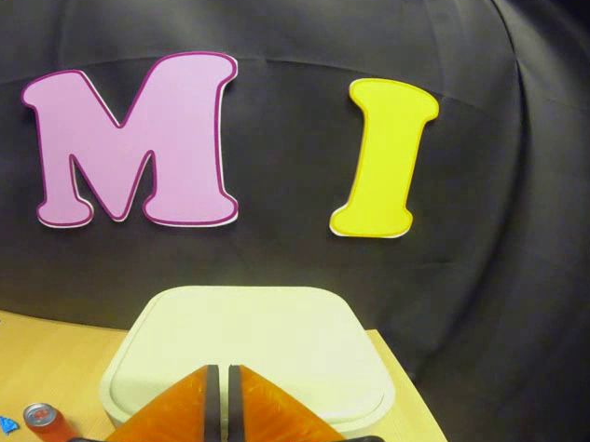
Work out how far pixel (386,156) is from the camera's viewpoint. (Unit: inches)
12.4 inches
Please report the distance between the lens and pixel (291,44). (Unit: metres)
0.248 metres
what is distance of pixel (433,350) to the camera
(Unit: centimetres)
47.3 centimetres
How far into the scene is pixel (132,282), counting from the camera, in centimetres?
31.6 centimetres
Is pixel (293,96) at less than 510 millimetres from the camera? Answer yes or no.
yes
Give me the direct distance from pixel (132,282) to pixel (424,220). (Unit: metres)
0.371 metres
